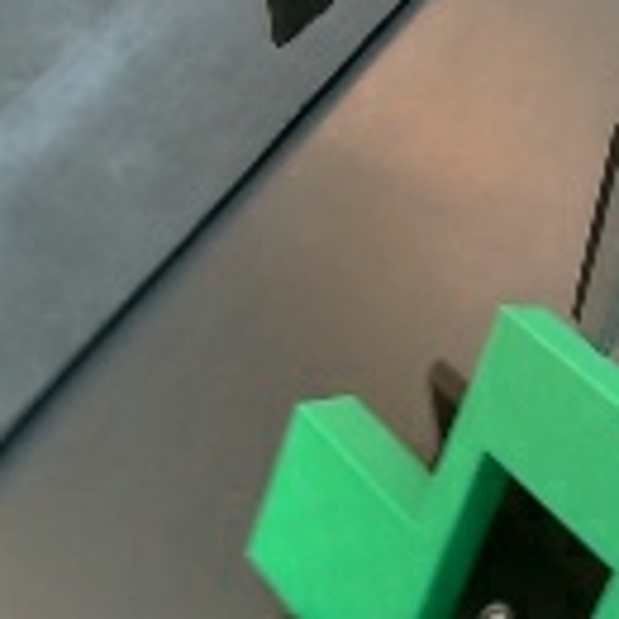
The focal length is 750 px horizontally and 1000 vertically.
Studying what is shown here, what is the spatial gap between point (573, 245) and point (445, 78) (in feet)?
0.332

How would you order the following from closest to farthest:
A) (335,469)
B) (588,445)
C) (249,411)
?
(588,445) → (335,469) → (249,411)

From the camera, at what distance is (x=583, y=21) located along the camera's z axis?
366 millimetres

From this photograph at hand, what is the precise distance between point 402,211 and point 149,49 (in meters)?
0.130

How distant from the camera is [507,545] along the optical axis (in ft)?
0.836

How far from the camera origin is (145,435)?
321 millimetres

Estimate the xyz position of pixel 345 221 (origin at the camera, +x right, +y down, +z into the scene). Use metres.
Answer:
(0.017, -0.031, 0.345)

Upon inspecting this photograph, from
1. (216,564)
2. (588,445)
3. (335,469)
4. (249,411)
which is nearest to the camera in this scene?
(588,445)

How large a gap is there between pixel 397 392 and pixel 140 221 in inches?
5.27

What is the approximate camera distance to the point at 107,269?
0.344 m

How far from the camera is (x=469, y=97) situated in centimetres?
36.1

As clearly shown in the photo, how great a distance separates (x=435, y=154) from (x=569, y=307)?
0.090 m

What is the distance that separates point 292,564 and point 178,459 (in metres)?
0.087

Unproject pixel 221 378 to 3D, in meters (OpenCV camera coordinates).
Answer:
(-0.036, 0.022, 0.325)

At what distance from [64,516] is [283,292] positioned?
0.370ft

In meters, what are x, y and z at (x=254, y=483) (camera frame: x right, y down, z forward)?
(-0.021, 0.051, 0.299)

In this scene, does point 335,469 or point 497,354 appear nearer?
point 497,354

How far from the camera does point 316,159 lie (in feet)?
1.203

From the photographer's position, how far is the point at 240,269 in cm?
34.8

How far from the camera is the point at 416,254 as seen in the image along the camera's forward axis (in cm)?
32.8

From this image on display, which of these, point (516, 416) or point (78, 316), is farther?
point (78, 316)

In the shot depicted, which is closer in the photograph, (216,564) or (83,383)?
(216,564)

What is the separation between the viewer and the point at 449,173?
0.343 metres
